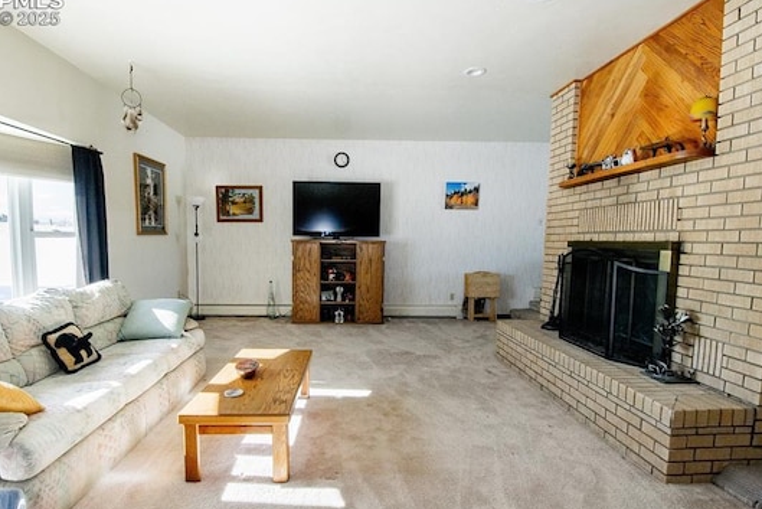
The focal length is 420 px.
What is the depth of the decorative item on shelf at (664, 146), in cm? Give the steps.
Edges: (637, 152), (683, 142)
Physical span ≈ 28.5 cm
Span in the image = √((683 − 637)² + (152 − 142)²) = 47 px
Distance = focal length × physical span ÷ span in the image = 420 × 28.5 ÷ 47 = 254.7 cm
